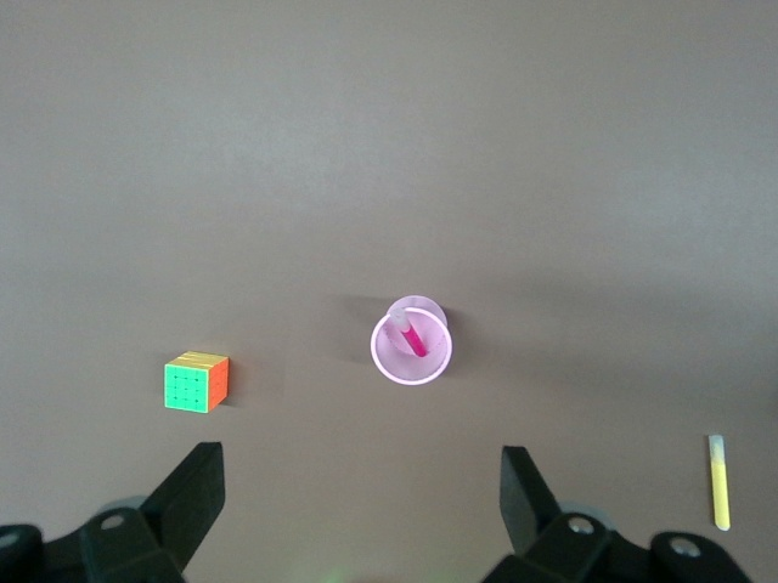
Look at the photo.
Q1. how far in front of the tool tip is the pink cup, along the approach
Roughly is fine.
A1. about 42 centimetres

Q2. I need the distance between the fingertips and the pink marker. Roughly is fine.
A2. about 36 centimetres

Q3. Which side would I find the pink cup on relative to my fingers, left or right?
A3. right

